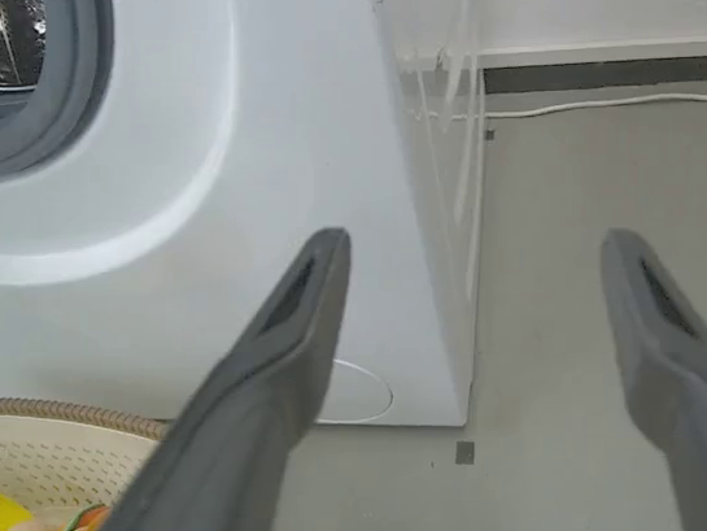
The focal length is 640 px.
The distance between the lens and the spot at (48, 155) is forty-two centimetres.
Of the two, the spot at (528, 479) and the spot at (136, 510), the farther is the spot at (528, 479).
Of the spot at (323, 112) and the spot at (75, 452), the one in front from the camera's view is the spot at (323, 112).
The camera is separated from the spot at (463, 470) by fifty-six centimetres.
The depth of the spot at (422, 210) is thirty-six centimetres.
